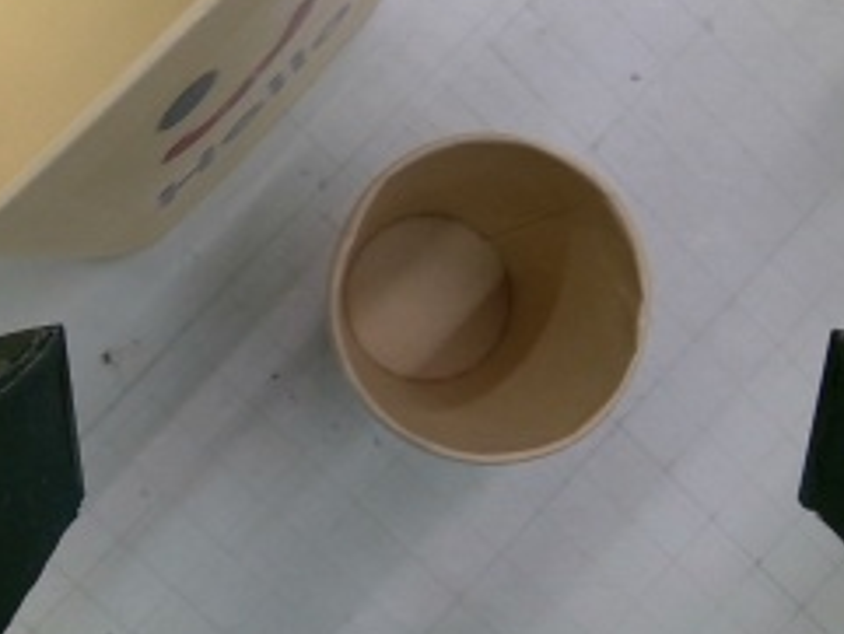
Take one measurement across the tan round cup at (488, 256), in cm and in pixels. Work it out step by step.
Physical span ≈ 7.2 cm
Edges: (488, 138), (488, 460)
Span in the image = 460 − 138 = 322 px
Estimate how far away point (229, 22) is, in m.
0.114
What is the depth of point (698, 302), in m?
0.259
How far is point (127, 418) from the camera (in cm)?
23.8
